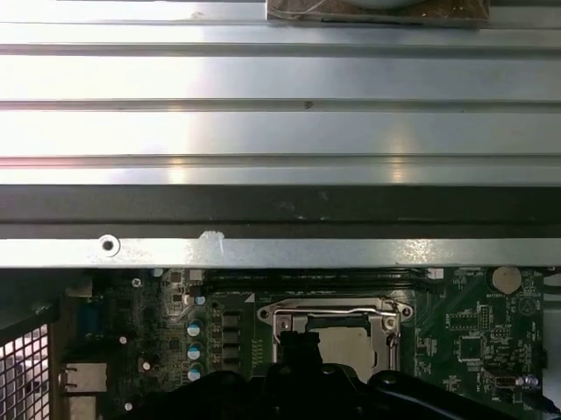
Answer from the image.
- What distance separates the spot at pixel (142, 351) from the camera in cm?
= 23
- If I'm looking through this camera, how far away is the spot at pixel (67, 385) in cm?
= 19
- Would you say the spot at pixel (268, 402) or the spot at pixel (417, 272) is farther from the camera?
= spot at pixel (417, 272)
- Compared with the spot at pixel (210, 406), is the spot at pixel (147, 99) farther from the camera?
= yes
